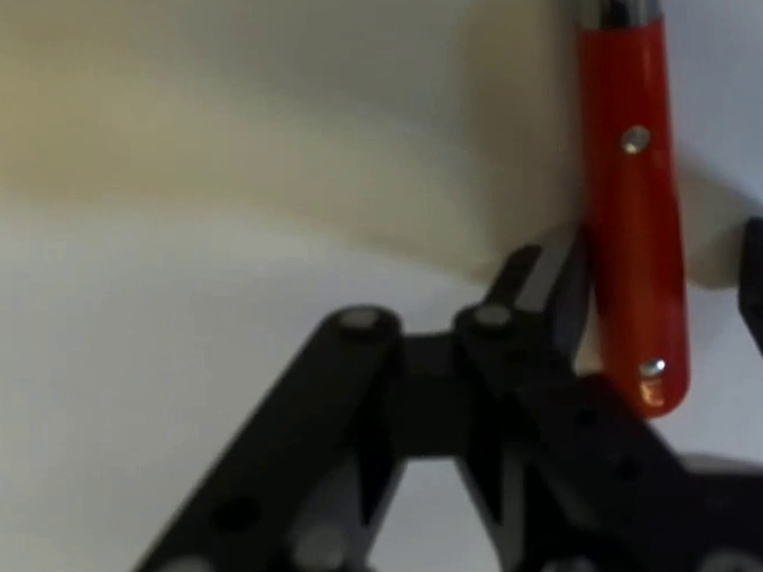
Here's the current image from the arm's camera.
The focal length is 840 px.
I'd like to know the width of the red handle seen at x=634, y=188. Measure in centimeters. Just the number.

1.6

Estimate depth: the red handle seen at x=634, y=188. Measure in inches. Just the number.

5.7

